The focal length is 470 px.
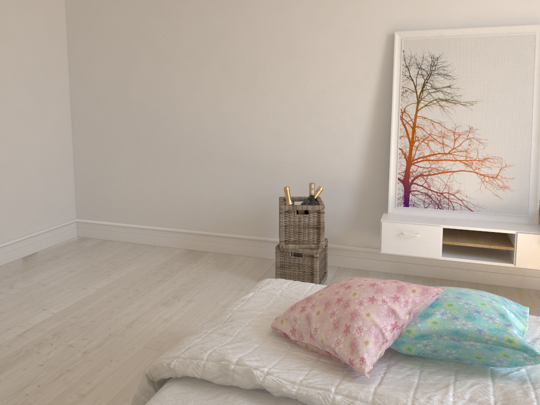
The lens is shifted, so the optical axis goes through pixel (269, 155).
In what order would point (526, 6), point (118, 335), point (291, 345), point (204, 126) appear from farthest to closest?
point (204, 126)
point (526, 6)
point (118, 335)
point (291, 345)

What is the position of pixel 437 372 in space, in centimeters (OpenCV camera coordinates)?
(42, 54, 116)

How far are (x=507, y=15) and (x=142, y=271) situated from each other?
2857mm

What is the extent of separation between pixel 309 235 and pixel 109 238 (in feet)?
6.36

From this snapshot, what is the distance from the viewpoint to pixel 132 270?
324 cm

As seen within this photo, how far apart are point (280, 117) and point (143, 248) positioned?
1533 mm

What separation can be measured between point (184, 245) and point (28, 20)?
2075 mm

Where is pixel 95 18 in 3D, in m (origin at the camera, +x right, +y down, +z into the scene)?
(-1.41, -1.10, 3.75)

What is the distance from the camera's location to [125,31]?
12.0ft

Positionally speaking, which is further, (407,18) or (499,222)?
(407,18)

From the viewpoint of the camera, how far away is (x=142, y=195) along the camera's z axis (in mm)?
3788

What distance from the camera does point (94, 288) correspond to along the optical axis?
2.92 metres

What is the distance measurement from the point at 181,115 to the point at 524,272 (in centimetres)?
259

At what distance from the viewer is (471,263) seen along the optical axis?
3000mm

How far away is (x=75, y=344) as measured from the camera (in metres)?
2.25

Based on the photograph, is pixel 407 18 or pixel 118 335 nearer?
pixel 118 335

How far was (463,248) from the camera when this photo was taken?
9.52ft

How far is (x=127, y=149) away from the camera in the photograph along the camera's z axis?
3.79 metres

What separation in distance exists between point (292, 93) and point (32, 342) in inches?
84.3

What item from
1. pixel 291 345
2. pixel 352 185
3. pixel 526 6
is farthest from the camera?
pixel 352 185

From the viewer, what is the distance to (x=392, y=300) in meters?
1.21

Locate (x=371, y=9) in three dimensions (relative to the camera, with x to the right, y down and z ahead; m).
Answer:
(0.66, -0.95, 3.04)

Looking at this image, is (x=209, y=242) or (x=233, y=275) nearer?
(x=233, y=275)
